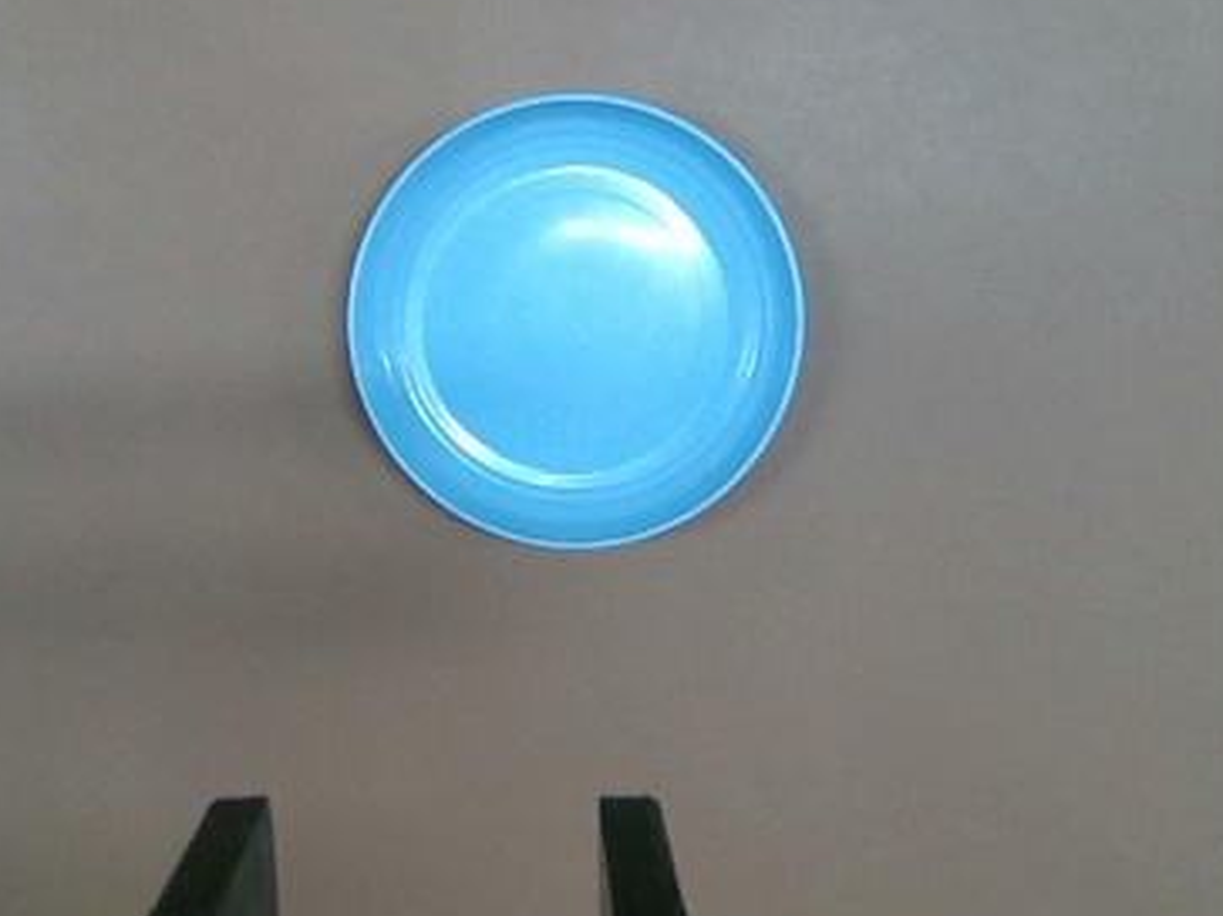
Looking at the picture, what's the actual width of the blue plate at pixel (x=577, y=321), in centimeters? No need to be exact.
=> Around 20 centimeters, I'd say.
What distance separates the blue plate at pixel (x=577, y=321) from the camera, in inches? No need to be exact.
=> About 23 inches from the camera.
